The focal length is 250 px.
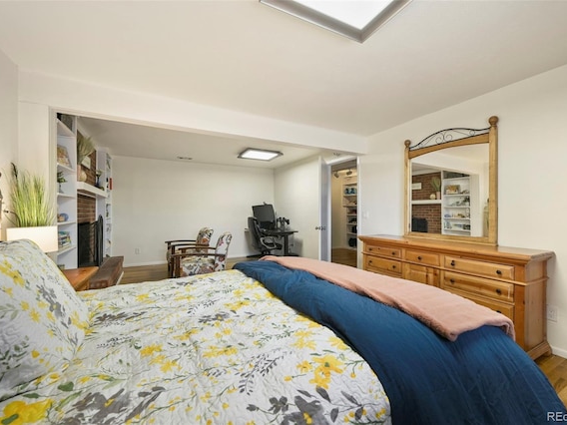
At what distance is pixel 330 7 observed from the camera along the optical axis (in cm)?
144

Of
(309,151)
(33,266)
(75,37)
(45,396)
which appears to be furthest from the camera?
(309,151)

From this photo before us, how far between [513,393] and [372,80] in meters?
2.26

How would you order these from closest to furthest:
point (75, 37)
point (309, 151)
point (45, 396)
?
point (45, 396), point (75, 37), point (309, 151)

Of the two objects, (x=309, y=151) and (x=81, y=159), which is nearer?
(x=81, y=159)

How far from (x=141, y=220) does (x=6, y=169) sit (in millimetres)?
3768

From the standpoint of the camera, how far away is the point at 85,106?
2346 millimetres

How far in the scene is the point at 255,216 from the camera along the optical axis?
20.5 ft

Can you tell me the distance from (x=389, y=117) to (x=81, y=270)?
364cm

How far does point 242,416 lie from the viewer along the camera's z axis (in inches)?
25.6

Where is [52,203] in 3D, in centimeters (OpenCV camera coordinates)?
(-203, -8, 231)

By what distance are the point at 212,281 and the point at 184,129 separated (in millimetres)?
1807

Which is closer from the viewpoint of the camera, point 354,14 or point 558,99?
point 354,14

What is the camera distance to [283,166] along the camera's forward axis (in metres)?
6.39

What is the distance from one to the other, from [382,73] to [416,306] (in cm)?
190

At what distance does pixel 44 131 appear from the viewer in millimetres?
2230

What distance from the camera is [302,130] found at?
3.41 meters

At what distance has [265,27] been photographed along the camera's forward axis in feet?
5.31

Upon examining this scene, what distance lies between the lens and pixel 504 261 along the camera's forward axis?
1.94m

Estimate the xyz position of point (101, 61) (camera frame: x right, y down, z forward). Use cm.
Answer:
(-141, -118, 203)

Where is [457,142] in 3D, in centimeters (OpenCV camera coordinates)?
(192, -77, 272)

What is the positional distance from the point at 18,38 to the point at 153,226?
14.1ft
